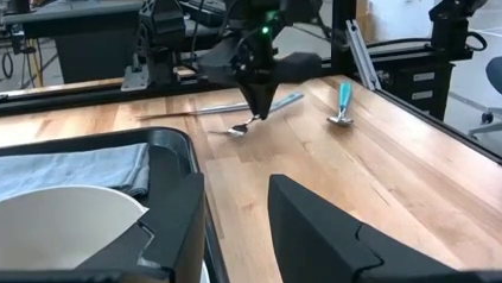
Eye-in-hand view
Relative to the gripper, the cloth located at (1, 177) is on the left.
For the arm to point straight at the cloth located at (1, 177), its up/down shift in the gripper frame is 17.0 cm down.
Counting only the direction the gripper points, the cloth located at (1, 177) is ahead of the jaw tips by 32.6 cm.
